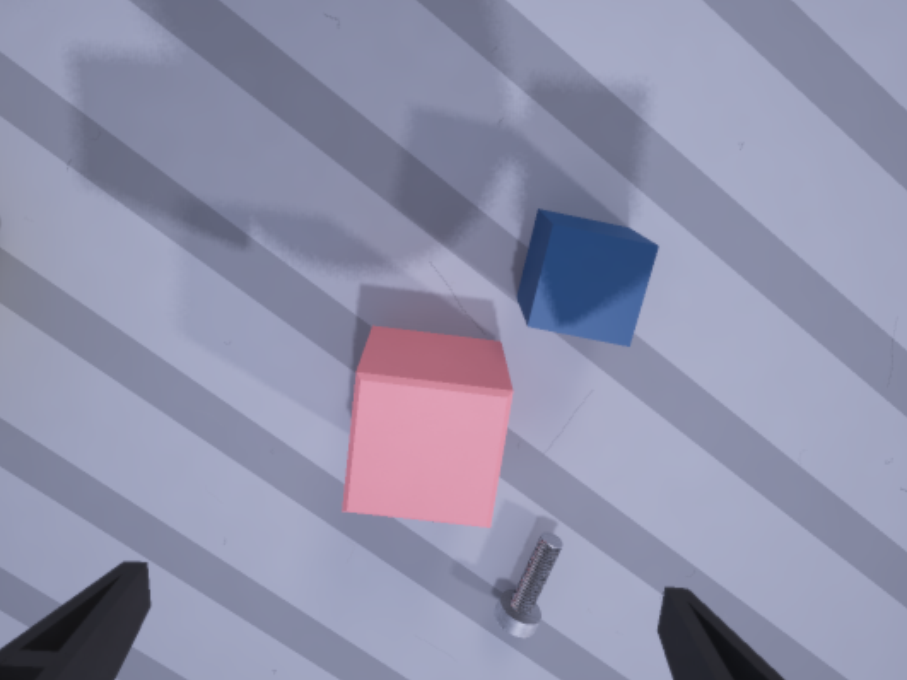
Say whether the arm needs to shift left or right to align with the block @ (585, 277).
Right, judging by the image.
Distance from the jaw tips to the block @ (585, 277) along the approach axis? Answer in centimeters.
Approximately 7.9 cm.
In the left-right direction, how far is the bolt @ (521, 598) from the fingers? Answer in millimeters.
Roughly 31 mm right.
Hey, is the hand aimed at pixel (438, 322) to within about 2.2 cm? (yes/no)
Yes
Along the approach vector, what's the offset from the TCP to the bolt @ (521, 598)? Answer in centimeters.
I'd say 9.4 cm.
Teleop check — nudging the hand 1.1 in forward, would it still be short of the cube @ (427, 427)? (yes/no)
Yes
